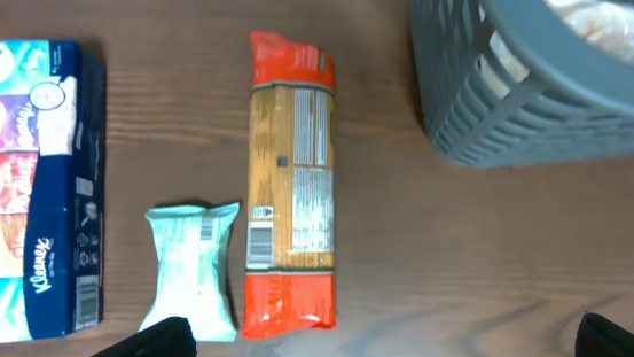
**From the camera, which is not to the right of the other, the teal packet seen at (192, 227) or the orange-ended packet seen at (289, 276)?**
the teal packet

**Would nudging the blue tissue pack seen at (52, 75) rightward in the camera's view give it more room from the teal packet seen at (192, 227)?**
no

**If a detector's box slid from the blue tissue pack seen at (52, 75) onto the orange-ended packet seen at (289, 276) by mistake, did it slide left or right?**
right

